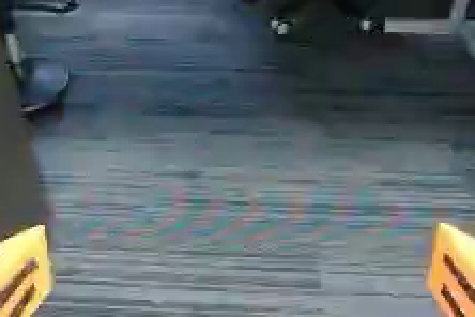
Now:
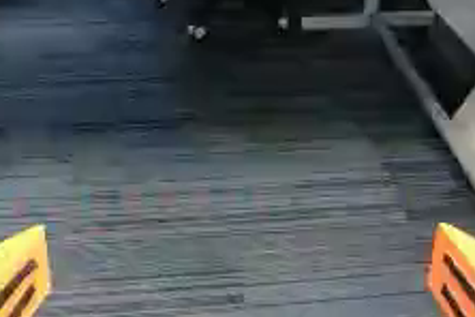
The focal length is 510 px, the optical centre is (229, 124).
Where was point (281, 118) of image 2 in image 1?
[361, 117]
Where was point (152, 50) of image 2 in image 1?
[238, 42]
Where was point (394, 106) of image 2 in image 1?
out of view
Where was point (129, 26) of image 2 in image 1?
[215, 19]
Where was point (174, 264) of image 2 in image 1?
[255, 245]
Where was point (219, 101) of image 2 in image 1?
[300, 96]
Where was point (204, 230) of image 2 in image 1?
[284, 216]
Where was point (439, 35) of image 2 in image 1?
out of view
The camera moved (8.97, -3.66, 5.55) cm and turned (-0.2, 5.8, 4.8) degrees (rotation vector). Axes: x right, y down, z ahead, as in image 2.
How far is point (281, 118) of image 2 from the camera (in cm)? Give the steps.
Same point in image 1: (361, 117)
Lens distortion: small
With the camera's turn undone = (361, 117) rotated by (0.2, -5.8, -4.8) degrees = (306, 107)
Disparity in x = 306 - 281 = 25 px
Pixels from centre = 306 - 229 = 77 px
Depth = (focal length * move right - pixels from centre * move ahead) / disparity = (510 * 8.97 - 77 * 5.55) / 25 = (4574.7 - 427.35) / 25 = 4147.35 / 25 = 165.9 cm
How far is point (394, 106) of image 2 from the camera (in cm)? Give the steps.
Same point in image 1: out of view, so can't triangulate
Estimated depth ~ 169.1 cm
